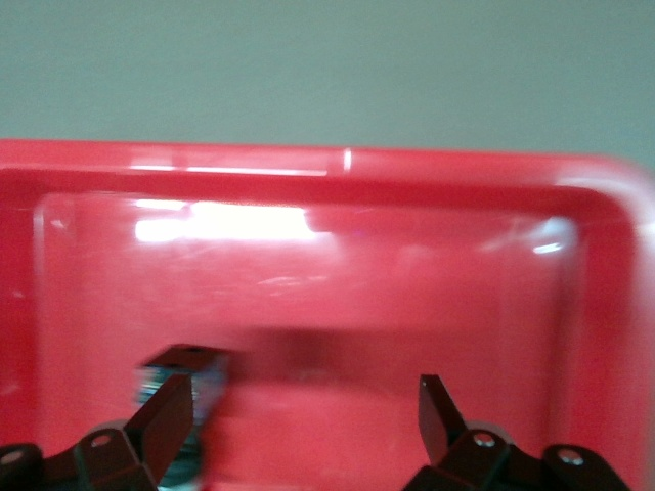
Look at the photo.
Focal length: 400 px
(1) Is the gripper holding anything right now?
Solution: The jaws are open and don't seem to be gripping anything, though a small blurry object sits right by the left jaw.
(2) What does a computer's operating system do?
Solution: It manages the computer's hardware and lets other programs run on it.
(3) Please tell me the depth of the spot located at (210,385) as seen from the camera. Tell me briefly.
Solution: 197 mm, roughly.
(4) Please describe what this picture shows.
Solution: Two dark gripper jaws reach over a shiny plastic tray with a small, blurry, box-like object in it and bright light reflections on its surface.
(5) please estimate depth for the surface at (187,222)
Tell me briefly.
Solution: 209 mm or so.
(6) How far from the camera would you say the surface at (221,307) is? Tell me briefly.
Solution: Somewhere near 211 mm.
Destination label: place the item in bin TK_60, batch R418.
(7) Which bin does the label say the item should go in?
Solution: The item should go in bin TK_60.
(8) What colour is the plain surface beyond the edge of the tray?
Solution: It is a muted grey-green.
